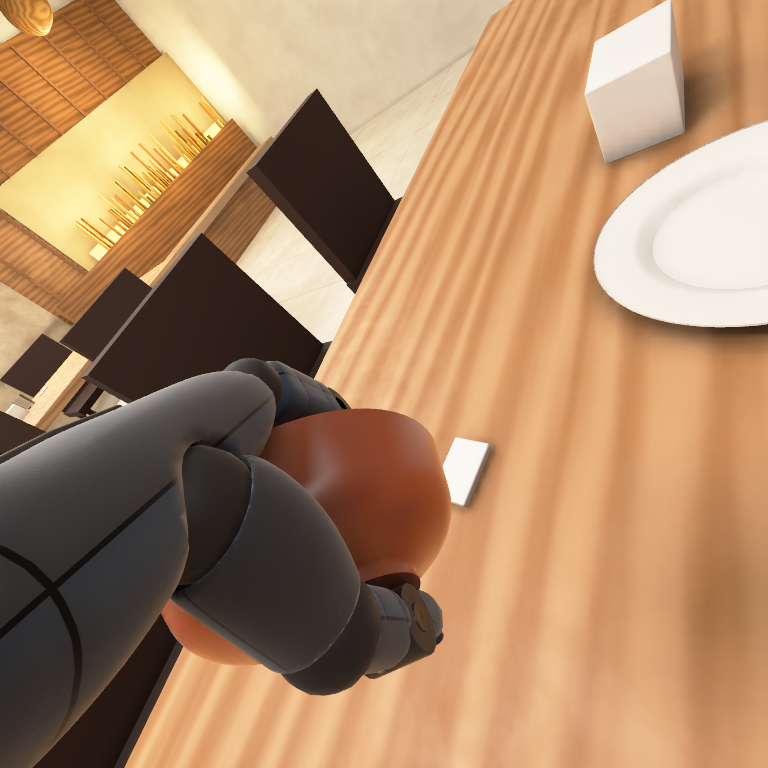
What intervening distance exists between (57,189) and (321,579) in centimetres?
541.0

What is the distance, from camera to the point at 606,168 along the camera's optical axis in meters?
0.51

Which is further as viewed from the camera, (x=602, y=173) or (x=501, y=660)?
(x=602, y=173)

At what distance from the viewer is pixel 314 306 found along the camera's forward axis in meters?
2.70

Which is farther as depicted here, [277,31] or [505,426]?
[277,31]

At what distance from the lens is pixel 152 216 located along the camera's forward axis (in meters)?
4.45

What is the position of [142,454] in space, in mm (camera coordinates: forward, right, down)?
(60, -35, 10)

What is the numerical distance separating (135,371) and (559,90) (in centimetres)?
95.5

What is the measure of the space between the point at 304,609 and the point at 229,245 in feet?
17.12

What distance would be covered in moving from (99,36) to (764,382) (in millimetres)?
6489

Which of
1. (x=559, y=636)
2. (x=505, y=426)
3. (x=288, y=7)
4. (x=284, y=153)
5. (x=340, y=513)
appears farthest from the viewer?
(x=288, y=7)

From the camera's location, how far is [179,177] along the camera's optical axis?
4.71 m

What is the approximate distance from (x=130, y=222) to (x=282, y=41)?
251.5 cm

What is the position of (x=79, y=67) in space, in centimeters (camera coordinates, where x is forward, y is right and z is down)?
(428.3, -314.1, -326.5)

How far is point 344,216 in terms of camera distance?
1369 mm

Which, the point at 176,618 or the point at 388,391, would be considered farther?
the point at 388,391

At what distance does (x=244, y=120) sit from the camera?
535.8 centimetres

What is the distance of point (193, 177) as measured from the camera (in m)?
4.83

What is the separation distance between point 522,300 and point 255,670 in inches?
18.11

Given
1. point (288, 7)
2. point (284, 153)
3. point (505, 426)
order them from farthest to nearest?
1. point (288, 7)
2. point (284, 153)
3. point (505, 426)

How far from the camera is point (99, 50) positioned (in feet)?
14.55

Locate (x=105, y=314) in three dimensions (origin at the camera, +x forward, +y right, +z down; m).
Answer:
(1.792, -1.202, -0.300)

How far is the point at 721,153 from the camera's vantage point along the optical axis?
1.279 feet
